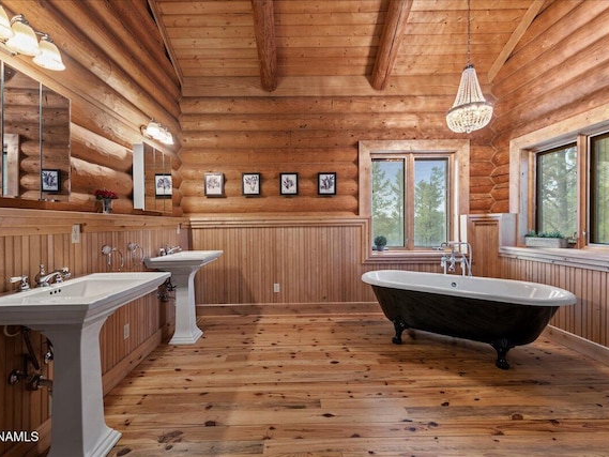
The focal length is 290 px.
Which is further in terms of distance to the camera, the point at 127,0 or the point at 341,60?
the point at 341,60

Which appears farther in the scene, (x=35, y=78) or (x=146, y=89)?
(x=146, y=89)

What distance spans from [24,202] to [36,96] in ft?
2.01

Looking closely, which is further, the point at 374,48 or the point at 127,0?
the point at 374,48

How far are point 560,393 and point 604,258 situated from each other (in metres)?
1.24

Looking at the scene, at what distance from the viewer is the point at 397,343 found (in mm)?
2839

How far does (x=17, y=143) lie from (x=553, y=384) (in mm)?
3790

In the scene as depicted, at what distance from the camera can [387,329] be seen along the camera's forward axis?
3234 millimetres

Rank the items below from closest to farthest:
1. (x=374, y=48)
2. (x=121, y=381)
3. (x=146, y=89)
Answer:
1. (x=121, y=381)
2. (x=146, y=89)
3. (x=374, y=48)

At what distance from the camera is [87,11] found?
2.02 meters

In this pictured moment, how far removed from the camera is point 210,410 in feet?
6.10

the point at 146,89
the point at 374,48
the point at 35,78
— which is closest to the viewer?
the point at 35,78

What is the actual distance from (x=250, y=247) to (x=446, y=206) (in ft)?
8.91

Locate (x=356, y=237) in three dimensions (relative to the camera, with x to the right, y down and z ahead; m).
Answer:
(0.67, 0.11, 3.77)

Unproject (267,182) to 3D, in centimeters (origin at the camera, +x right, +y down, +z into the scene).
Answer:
(-50, -60, 375)

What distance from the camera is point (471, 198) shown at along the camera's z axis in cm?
394

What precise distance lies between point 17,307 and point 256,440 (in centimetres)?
134

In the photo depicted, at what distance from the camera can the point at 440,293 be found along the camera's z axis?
2.54 m

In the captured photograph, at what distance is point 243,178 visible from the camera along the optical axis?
3.71 m

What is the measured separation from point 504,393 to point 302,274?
7.39ft

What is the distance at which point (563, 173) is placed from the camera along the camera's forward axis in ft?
10.9

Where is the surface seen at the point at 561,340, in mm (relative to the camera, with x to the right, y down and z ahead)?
(2504, 1097, 2920)

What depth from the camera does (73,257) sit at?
1736 mm
